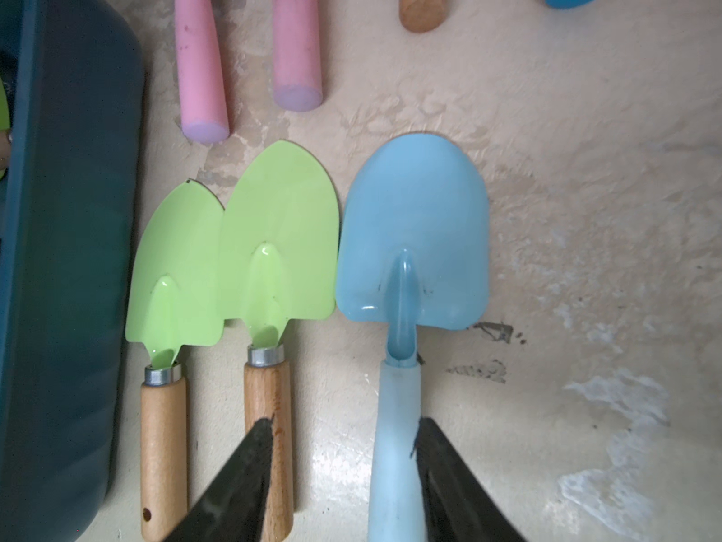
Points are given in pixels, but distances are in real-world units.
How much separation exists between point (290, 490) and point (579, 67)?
0.749ft

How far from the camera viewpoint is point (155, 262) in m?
0.182

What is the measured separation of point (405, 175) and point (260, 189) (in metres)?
0.085

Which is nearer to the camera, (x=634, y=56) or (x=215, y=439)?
(x=634, y=56)

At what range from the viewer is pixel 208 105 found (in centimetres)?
16.5

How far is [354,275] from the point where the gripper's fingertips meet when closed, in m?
0.066

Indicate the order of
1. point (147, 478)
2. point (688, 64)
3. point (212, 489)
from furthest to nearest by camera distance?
1. point (147, 478)
2. point (688, 64)
3. point (212, 489)

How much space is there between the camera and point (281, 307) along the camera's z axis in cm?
15.5

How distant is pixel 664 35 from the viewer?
130mm

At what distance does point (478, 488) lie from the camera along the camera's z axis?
7.0 centimetres

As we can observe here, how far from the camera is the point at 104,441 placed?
180mm

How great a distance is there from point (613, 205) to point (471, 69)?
0.280ft

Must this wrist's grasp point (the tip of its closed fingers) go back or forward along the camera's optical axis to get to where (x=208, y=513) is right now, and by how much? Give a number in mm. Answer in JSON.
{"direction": "back", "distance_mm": 35}

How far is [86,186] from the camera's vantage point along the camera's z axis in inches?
6.19

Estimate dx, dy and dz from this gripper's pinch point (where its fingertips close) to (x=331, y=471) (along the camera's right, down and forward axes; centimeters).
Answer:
(-1.1, 4.7, 6.2)

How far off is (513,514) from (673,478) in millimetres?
60

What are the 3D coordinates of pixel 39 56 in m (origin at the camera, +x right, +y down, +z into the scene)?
(-0.148, -0.092, 0.131)

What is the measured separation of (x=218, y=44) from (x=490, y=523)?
0.234 meters

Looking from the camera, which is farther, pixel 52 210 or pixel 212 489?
pixel 52 210

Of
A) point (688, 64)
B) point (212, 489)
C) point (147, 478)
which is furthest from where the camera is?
point (147, 478)

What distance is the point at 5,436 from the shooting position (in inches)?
4.92

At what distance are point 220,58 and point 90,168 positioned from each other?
100mm

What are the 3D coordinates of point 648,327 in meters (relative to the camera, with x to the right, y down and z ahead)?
(0.114, 0.021, 0.127)

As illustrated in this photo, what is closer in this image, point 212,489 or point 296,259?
point 212,489

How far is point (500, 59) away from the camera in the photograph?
0.481 ft

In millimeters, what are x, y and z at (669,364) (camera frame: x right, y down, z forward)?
(120, 34, 125)

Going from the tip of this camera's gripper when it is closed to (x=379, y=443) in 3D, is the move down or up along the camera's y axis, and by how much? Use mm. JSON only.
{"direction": "down", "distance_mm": 18}
